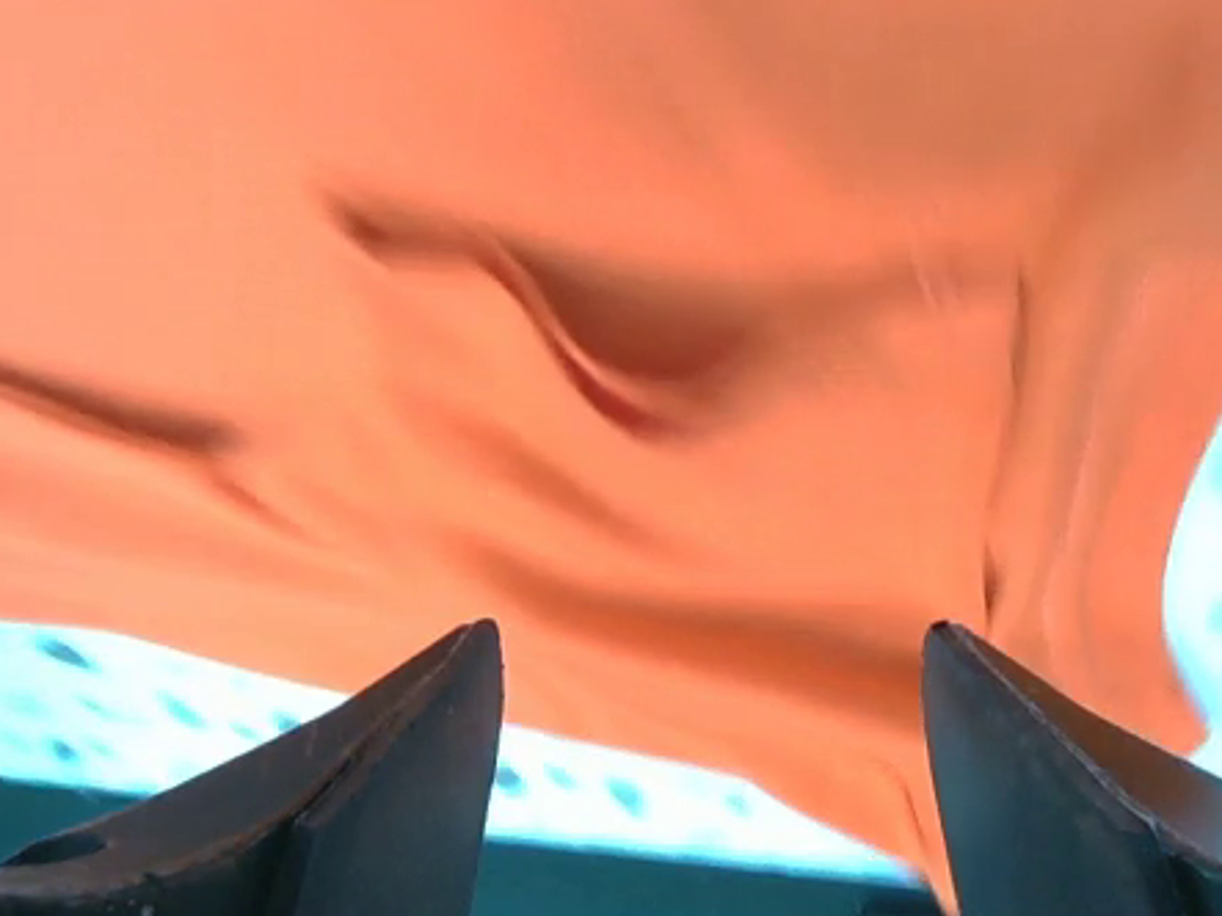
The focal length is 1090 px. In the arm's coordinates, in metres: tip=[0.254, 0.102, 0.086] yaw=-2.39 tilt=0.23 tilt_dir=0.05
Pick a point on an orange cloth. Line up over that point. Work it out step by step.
Orange cloth: pixel (718, 266)
Where the gripper would land: (792, 319)
Gap right in the image ≈ -0.015 m
Gap up in the image ≈ 0.011 m
Image right, in the arm's axes = (cos(yaw), sin(yaw)) = (cos(-2.39), sin(-2.39)) = (-0.731, -0.683)
Image up, in the arm's axes = (-sin(yaw), cos(yaw)) = (0.683, -0.731)
Move = gap right × image right + gap up × image up = -0.015 × (-0.731, -0.683) + 0.011 × (0.683, -0.731) = (0.018, 0.002) m
Goal = tip + move = (0.254, 0.102) + (0.018, 0.002) = (0.272, 0.104) m
Length of the move = √(0.018² + 0.002²) = 0.018 m
Lined up before the move (within 0.02 m)? 0.018 < 0.02, so yes
